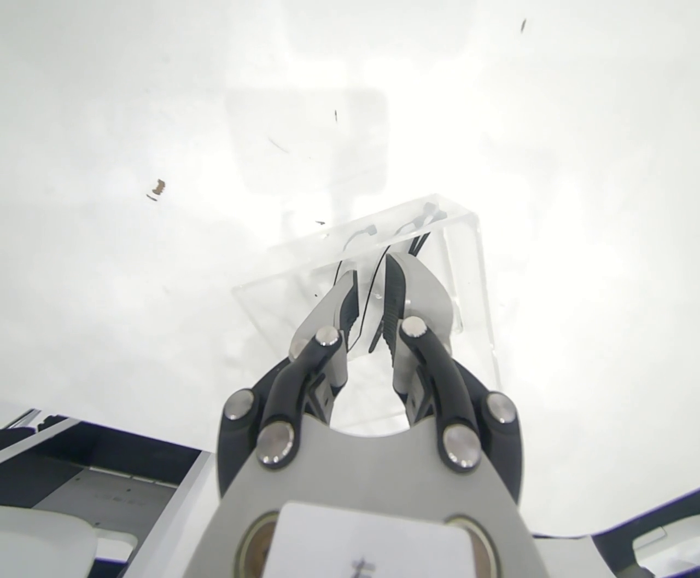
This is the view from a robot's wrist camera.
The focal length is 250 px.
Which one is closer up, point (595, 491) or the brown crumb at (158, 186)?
Looks like the brown crumb at (158, 186).

